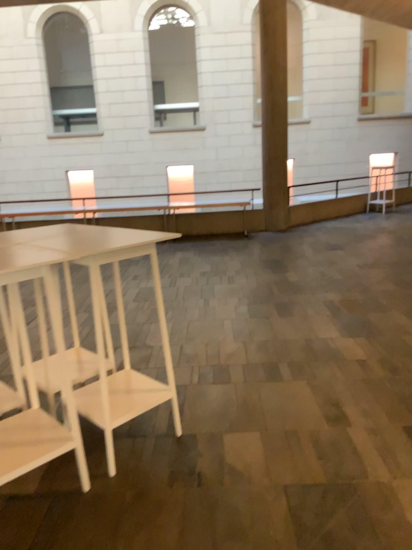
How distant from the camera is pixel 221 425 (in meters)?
2.74

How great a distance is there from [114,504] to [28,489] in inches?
18.7

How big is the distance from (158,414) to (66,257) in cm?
122

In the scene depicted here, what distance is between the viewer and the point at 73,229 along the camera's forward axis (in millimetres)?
2500

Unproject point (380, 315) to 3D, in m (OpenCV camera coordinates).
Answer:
(1.72, 0.46, 4.47)

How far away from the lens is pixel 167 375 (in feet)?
8.30

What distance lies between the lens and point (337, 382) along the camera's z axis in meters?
3.20

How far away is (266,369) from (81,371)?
1.37 meters

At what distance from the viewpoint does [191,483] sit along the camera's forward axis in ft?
7.41

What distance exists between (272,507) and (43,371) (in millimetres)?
1618

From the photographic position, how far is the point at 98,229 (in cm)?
257

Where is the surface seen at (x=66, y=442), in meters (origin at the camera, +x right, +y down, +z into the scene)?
(-0.65, 0.82, 2.15)

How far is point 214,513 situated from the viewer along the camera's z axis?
2055mm

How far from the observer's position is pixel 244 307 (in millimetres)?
4941

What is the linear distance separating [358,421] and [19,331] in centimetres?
203

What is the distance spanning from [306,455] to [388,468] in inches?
15.9

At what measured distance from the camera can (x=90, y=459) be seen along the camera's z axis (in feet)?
8.11

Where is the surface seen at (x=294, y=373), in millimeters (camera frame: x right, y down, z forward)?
(658, 775, 3367)
